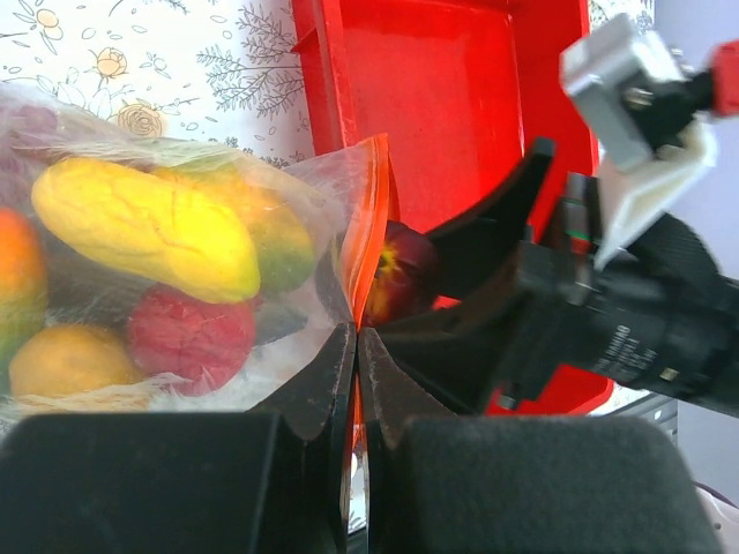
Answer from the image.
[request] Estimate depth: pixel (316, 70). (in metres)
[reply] 0.332 m.
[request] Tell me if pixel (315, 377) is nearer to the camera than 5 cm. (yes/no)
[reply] no
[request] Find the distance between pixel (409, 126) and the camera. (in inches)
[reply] 16.2 in or so.
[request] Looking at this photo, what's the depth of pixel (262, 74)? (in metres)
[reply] 0.341 m or so.
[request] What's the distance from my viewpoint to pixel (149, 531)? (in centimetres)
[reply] It's roughly 2.8 cm from the lens.
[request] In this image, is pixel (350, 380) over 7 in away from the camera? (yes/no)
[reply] no
